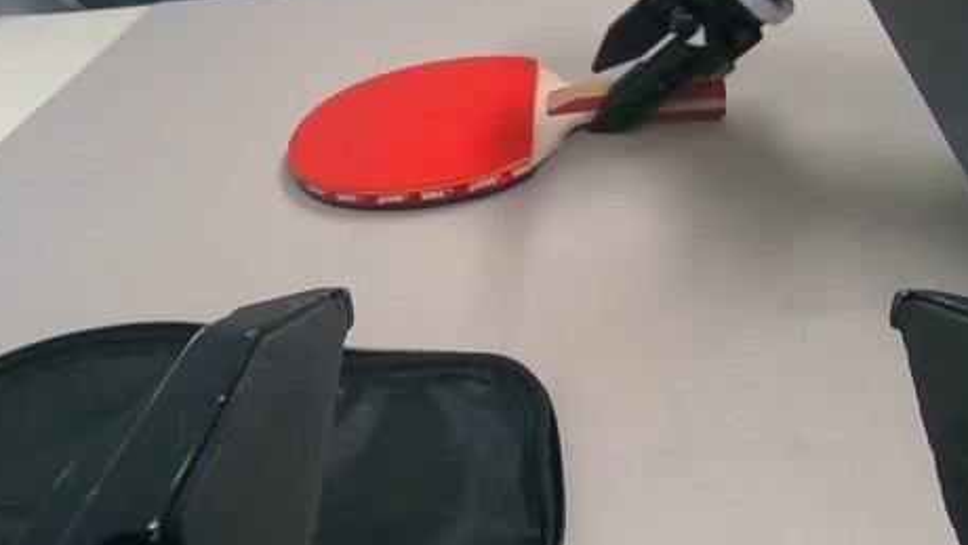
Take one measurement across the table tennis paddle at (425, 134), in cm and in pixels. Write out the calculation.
Physical size ≈ 18.5 cm
Opposite edges: (289, 157), (599, 106)
Size in pixels = √((599 - 289)² + (157 - 106)²) = 314 px
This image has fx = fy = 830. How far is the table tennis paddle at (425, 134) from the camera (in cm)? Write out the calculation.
Depth = focal length × physical size / size in pixels = 830 × 18.5 / 314 = 48.9 cm
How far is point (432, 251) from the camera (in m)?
0.413
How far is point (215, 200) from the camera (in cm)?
48.1
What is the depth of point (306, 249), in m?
0.431
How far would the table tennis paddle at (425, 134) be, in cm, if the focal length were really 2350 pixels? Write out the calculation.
Depth = focal length × physical size / size in pixels = 2350 × 18.5 / 314 = 138.5 cm
